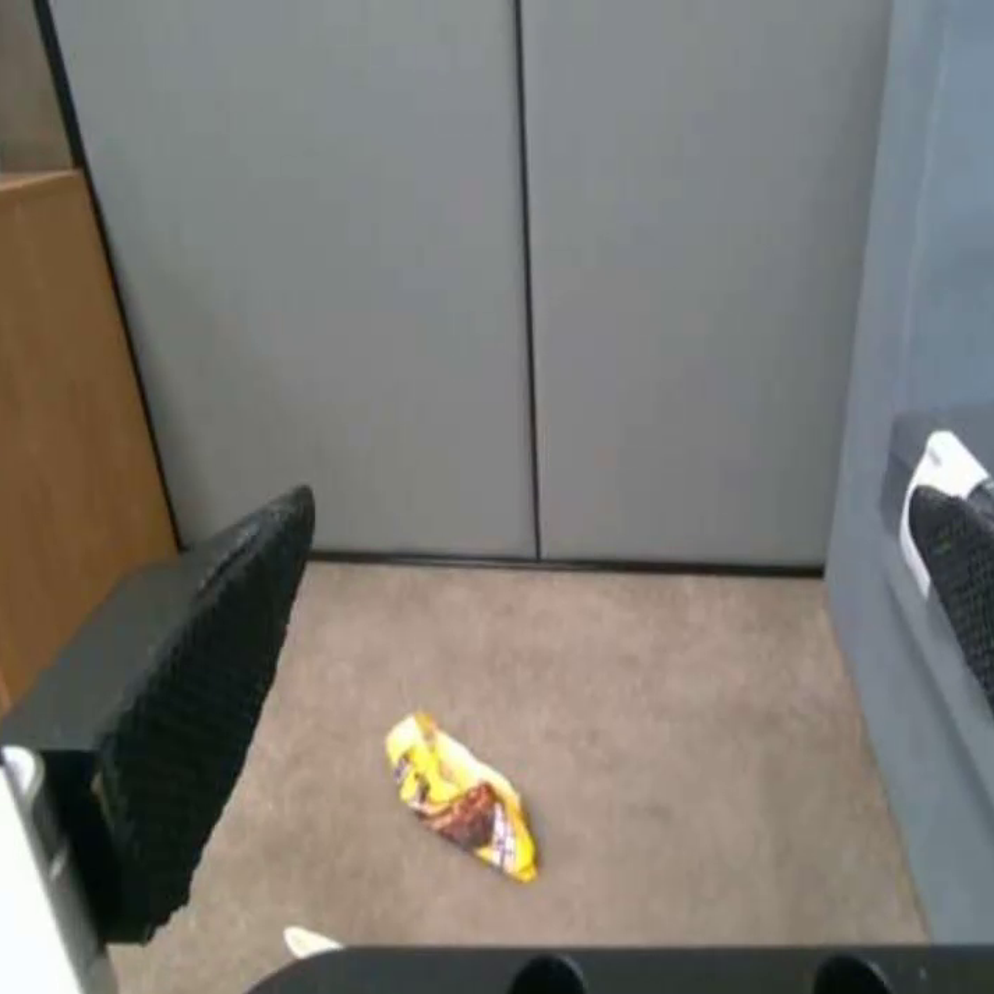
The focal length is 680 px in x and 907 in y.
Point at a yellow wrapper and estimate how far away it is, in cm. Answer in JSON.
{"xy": [463, 799], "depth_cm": 67.1}
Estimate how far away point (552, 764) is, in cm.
72.6
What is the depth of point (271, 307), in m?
0.893
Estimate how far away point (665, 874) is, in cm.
62.1
